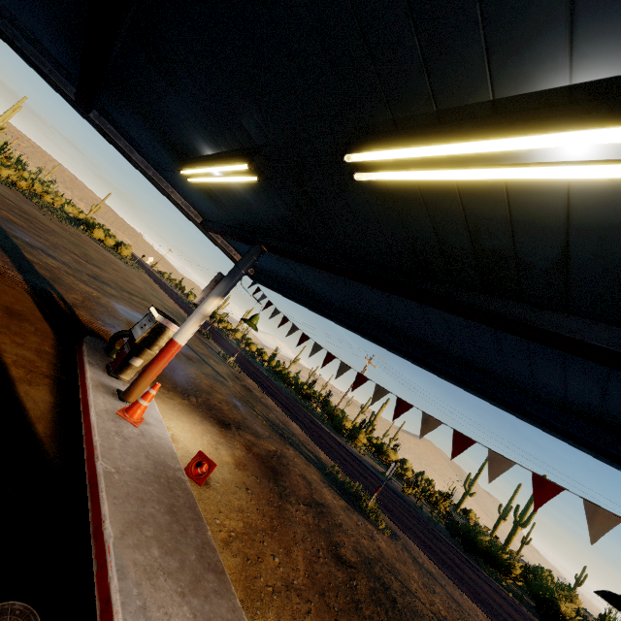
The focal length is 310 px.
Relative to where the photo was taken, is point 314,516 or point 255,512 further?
point 314,516

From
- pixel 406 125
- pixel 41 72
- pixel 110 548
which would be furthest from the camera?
pixel 41 72

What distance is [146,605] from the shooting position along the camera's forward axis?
270 centimetres

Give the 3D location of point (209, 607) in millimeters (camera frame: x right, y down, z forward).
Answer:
(-1019, 2988, 3119)

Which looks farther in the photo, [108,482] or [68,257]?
[68,257]

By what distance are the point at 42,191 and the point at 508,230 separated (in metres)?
51.9

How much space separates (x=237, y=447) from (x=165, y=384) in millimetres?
2691

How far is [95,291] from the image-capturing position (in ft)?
41.2

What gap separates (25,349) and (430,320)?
6.66 metres

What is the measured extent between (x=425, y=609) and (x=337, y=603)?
321 centimetres

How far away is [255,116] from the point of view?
10.3ft

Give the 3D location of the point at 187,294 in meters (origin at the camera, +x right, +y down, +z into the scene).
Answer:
(-30.29, -3.95, 76.62)

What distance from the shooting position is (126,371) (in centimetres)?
634

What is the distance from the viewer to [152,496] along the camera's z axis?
157 inches

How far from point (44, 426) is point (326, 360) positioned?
471 cm

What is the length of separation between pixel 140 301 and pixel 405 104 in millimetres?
20088

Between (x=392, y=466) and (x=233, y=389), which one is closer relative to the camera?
(x=392, y=466)

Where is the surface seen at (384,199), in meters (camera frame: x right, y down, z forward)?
(0.69, -1.03, 2.88)

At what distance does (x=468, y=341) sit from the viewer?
13.8ft

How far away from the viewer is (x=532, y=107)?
154 centimetres

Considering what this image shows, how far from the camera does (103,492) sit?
3.48 m

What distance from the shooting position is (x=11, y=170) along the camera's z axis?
2867cm

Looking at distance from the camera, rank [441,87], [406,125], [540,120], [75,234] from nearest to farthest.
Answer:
1. [540,120]
2. [441,87]
3. [406,125]
4. [75,234]
